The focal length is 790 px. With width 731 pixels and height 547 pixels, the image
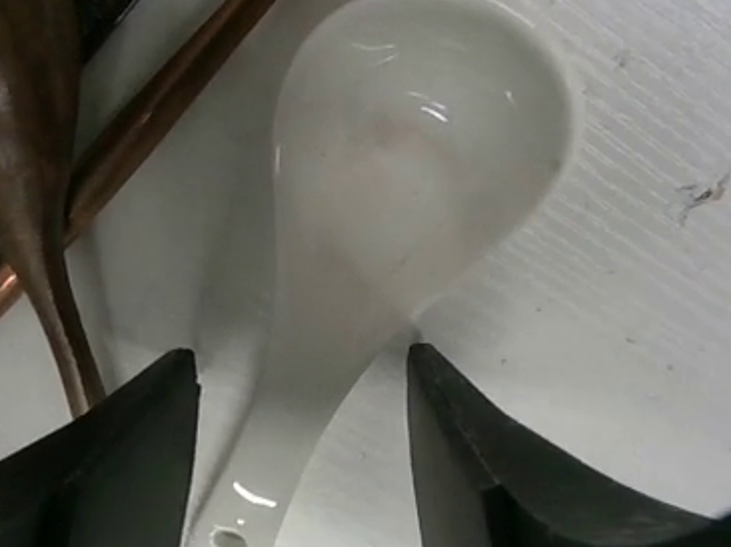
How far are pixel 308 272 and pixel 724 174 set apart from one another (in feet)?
0.236

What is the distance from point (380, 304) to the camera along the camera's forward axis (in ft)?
0.478

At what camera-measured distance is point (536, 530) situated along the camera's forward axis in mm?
65

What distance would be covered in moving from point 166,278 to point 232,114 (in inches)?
1.36

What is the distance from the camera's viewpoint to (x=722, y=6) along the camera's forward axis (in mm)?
119

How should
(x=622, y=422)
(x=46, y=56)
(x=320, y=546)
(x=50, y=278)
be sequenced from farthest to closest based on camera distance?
(x=320, y=546), (x=622, y=422), (x=50, y=278), (x=46, y=56)

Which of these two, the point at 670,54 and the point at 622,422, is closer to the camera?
the point at 670,54

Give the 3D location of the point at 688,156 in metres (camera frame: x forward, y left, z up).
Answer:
(0.130, -0.052, 0.019)

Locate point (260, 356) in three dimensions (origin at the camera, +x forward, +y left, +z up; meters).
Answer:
(0.152, 0.020, -0.016)

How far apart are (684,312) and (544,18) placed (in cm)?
5.9

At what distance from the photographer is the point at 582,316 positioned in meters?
0.145

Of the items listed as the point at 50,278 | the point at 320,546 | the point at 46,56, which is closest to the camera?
the point at 46,56

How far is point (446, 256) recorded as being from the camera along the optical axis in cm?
14.1

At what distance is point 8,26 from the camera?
103 mm

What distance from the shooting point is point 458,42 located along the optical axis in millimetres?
123

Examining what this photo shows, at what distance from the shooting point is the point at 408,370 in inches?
5.84

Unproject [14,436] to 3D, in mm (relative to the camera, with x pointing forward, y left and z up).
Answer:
(165, 75, -35)

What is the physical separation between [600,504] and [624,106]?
0.073 metres

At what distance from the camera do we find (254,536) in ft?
0.572

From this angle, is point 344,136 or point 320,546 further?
point 320,546

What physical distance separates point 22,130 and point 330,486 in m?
0.096

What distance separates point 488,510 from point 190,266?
85 mm
